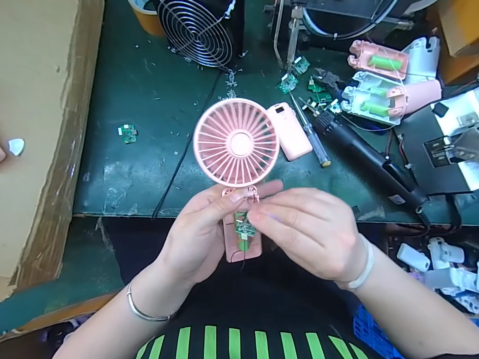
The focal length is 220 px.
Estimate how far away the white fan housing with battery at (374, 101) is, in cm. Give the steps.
Edge pixels: (341, 101), (401, 119)
Physical size parallel to the image plane: about 9.8 cm
Size in the image = sqrt((401 - 341)^2 + (119 - 101)^2) = 63 px
Distance = focal length * physical size / size in the image = 220 * 9.8 / 63 = 34.2 cm
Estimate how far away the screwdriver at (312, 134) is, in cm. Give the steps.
Edge pixels: (290, 91), (327, 166)
Physical size parallel to the image plane: about 13.7 cm
Size in the image = sqrt((327 - 290)^2 + (166 - 91)^2) = 84 px
Distance = focal length * physical size / size in the image = 220 * 13.7 / 84 = 35.9 cm
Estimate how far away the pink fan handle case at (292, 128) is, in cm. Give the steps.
Edge pixels: (275, 104), (301, 156)
Physical size parallel to the image plane: about 9.4 cm
Size in the image = sqrt((301 - 275)^2 + (156 - 104)^2) = 58 px
Distance = focal length * physical size / size in the image = 220 * 9.4 / 58 = 35.7 cm
